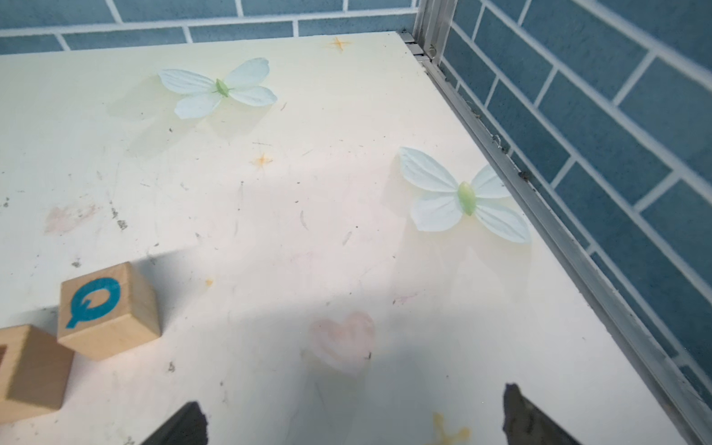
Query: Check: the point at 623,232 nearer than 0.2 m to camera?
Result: No.
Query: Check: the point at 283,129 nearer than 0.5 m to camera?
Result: Yes.
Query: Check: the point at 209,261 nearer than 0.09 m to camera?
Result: No.
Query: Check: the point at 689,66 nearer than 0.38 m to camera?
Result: Yes.
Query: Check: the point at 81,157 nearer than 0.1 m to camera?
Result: No.
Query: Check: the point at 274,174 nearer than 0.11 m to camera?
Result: No.
